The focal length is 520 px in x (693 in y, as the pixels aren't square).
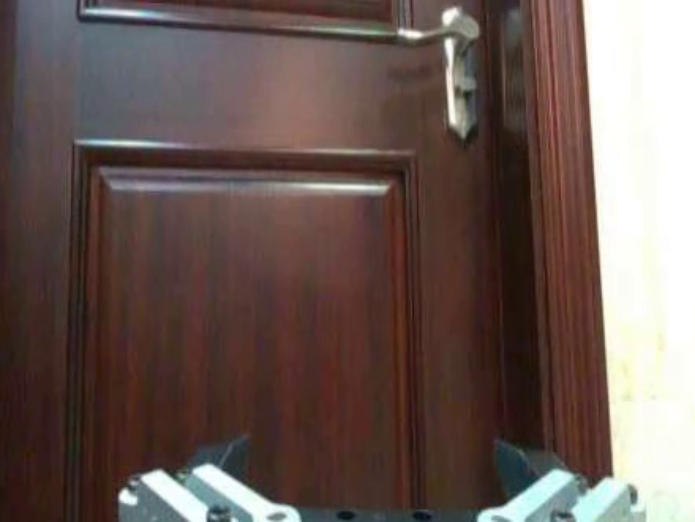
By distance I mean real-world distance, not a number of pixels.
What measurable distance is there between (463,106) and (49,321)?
574 mm

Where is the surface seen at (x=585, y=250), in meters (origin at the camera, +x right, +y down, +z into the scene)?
(0.285, -0.009, 0.610)

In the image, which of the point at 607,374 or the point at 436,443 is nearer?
the point at 607,374

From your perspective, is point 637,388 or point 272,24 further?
point 272,24

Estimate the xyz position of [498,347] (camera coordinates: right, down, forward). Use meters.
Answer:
(0.207, 0.089, 0.698)

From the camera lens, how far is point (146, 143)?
0.653 metres

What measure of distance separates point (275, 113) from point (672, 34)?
21.48 inches

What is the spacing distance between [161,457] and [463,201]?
18.46 inches

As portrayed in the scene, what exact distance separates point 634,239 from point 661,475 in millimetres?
220

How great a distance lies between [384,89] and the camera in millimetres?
719

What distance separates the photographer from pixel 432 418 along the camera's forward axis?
2.222ft

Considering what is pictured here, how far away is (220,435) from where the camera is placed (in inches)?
24.80

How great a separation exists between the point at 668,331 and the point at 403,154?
381 millimetres

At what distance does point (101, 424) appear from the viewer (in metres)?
0.605

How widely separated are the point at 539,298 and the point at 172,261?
0.454 meters

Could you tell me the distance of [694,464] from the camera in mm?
627

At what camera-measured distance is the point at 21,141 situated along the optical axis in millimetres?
626

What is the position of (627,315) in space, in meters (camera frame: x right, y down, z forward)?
(0.351, 0.051, 0.635)

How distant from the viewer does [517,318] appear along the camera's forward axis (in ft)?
2.169

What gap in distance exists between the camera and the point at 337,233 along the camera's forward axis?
0.684 m

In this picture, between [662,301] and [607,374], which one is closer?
[607,374]
